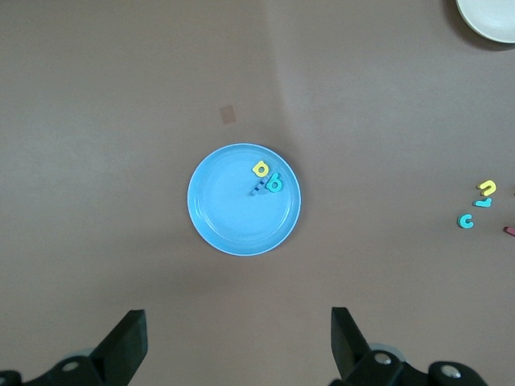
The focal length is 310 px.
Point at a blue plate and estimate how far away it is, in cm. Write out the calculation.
Location: (233, 221)
Endpoints: (203, 159), (284, 240)
Size in the image = sqrt((284 - 203)**2 + (240 - 159)**2) = 115 px
Real size ~ 19.9 cm
Depth = focal length * real size / size in the image = 310 * 19.9 / 115 = 53.6 cm
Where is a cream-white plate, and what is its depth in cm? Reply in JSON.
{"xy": [490, 21], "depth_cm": 51.3}
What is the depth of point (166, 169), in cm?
56.6
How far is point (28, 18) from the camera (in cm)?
54.6
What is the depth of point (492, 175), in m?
0.542
